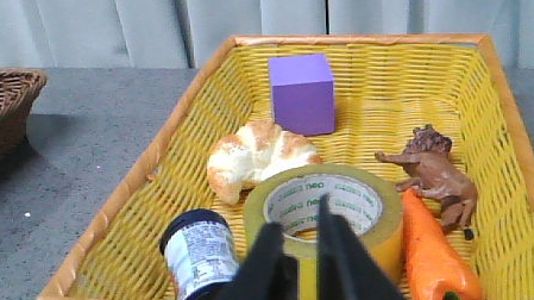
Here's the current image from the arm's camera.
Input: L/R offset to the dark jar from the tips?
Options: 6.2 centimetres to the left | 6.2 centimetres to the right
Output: 6.2 centimetres to the left
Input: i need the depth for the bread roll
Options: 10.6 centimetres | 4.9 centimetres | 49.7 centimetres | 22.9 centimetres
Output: 49.7 centimetres
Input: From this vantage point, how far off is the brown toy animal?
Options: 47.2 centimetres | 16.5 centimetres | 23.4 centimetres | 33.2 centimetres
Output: 47.2 centimetres
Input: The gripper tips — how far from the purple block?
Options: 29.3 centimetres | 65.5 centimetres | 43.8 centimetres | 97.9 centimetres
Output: 43.8 centimetres
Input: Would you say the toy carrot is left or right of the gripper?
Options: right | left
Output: right
